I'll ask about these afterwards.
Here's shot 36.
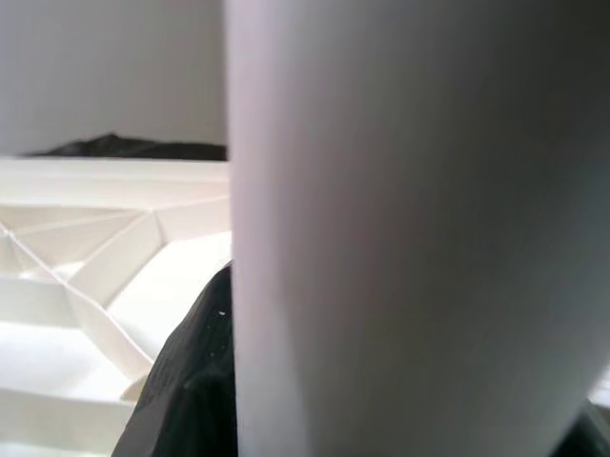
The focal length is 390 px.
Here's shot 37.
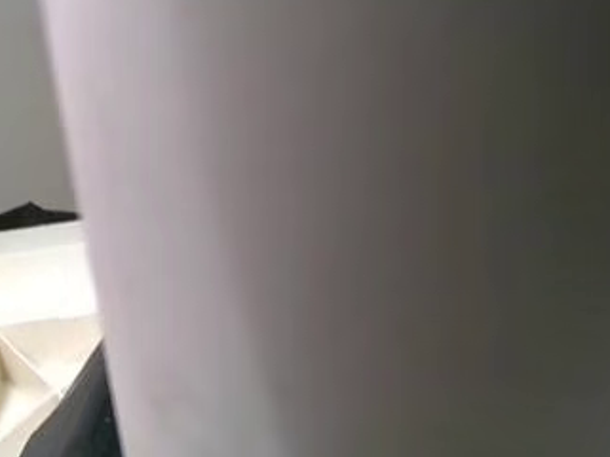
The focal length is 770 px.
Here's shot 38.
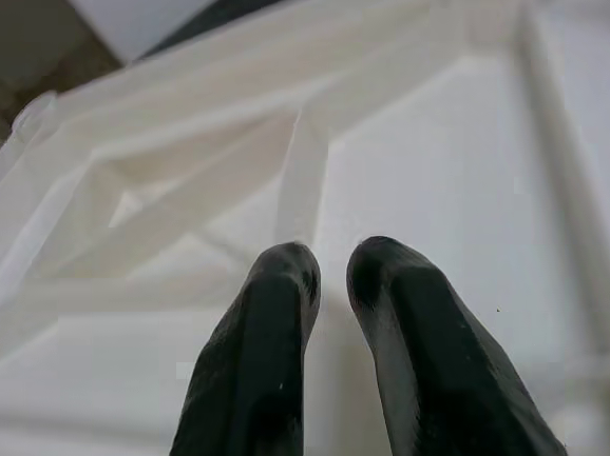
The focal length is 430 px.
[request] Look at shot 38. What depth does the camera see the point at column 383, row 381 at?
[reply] The point at column 383, row 381 sits about 7.9cm away.
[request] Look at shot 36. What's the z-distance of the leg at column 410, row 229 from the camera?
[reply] 5.2cm or so.
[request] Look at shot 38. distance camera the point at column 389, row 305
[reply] Close to 7.3cm.
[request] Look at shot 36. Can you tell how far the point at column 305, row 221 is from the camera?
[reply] Approximately 5.5cm.
